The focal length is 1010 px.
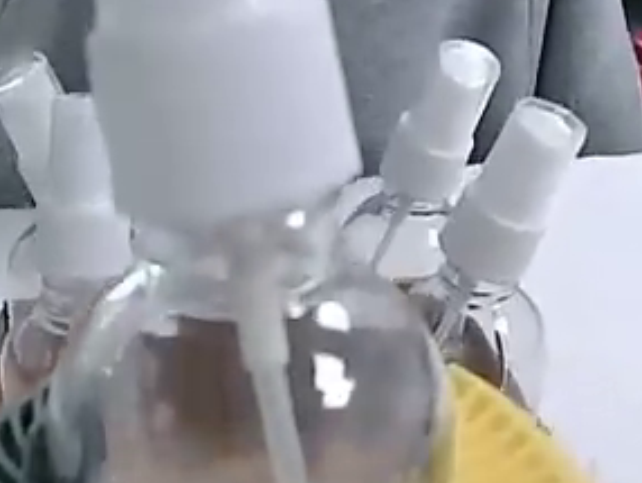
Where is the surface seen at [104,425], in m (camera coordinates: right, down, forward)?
(-0.028, 0.024, 0.133)

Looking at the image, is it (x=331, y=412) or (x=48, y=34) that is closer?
(x=331, y=412)

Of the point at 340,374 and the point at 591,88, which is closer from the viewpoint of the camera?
the point at 340,374

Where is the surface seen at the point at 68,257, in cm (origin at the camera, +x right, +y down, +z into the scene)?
(-6.3, 0.4, 24.8)

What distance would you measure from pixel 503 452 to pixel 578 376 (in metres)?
0.279

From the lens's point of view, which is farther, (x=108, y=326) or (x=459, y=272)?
(x=459, y=272)

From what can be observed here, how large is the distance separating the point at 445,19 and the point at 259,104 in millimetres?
444

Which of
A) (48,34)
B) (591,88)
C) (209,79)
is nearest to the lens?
(209,79)

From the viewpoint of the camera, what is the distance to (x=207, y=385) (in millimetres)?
126

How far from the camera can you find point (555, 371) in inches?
16.27

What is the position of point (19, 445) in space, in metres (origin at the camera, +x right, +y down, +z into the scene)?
(-0.042, 0.028, 0.138)

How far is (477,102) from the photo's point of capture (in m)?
0.272

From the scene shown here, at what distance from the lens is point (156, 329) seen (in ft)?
0.422

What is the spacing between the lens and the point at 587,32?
22.85 inches

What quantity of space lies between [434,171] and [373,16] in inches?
10.14

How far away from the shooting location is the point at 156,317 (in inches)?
5.07

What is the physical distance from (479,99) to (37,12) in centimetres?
25.1

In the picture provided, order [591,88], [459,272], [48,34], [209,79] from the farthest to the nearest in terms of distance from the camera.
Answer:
[591,88] > [48,34] > [459,272] > [209,79]

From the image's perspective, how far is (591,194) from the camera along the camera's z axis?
539 mm

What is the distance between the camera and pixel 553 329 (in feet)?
1.434

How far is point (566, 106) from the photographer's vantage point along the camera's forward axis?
59.9 centimetres

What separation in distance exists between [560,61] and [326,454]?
496mm
